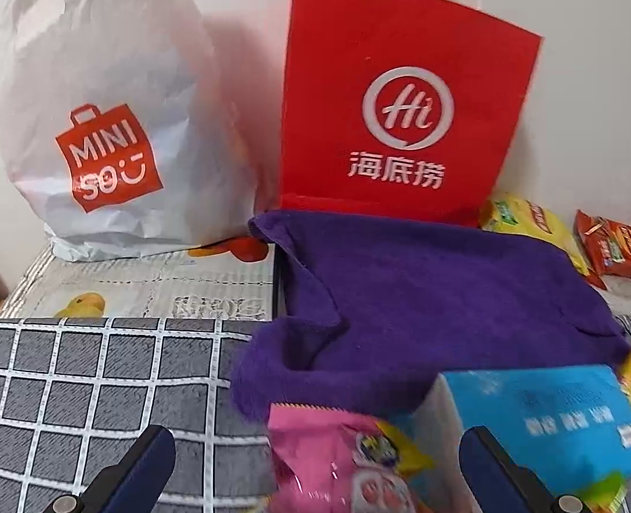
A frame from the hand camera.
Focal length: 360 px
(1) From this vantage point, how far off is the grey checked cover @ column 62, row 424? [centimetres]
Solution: Approximately 17.0 centimetres.
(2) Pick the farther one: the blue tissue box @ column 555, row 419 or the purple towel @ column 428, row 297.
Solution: The purple towel.
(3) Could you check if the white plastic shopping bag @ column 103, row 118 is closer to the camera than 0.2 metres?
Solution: No.
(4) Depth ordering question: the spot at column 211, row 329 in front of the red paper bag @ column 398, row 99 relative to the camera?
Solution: Yes.
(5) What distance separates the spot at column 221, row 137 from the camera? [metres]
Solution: Approximately 0.303 metres.
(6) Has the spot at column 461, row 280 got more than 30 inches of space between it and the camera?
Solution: No.
